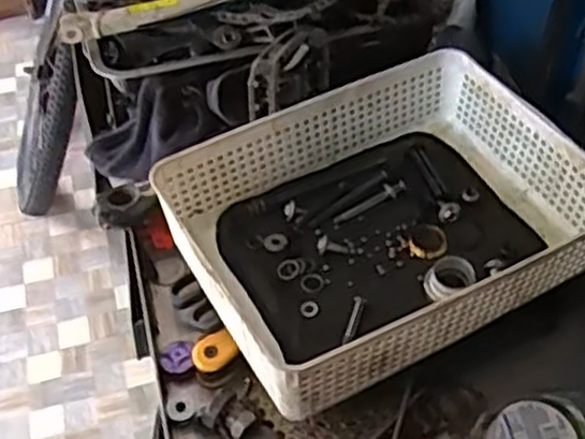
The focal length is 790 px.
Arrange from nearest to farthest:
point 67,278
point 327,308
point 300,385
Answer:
point 300,385
point 327,308
point 67,278

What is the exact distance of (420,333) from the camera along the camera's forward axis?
23.12 inches

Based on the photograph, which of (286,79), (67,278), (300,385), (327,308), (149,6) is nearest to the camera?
(300,385)

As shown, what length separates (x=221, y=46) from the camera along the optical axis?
81.2 cm

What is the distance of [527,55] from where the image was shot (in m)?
0.750

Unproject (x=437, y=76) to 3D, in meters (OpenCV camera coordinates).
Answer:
(0.141, -0.139, 0.765)

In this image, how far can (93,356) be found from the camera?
1.665 m

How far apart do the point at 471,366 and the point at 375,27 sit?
14.63 inches

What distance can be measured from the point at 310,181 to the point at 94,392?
1.031 metres

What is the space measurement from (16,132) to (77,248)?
43.1cm

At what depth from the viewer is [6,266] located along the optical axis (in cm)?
182.8

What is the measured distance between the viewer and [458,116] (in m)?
0.781

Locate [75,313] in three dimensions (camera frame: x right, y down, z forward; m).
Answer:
(-0.472, 0.205, 1.737)

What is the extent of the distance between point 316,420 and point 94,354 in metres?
1.143

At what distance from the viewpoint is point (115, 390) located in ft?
5.295

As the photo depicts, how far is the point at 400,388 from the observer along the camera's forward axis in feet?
2.120

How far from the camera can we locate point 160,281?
2.465 feet

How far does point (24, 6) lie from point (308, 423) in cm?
212.6

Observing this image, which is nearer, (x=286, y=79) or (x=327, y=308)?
(x=327, y=308)

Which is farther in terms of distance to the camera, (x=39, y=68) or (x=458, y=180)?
(x=39, y=68)

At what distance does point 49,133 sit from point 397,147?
3.571 ft

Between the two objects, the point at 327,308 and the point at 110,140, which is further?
the point at 110,140

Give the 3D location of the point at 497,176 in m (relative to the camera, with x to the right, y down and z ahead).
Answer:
(0.197, -0.041, 0.755)
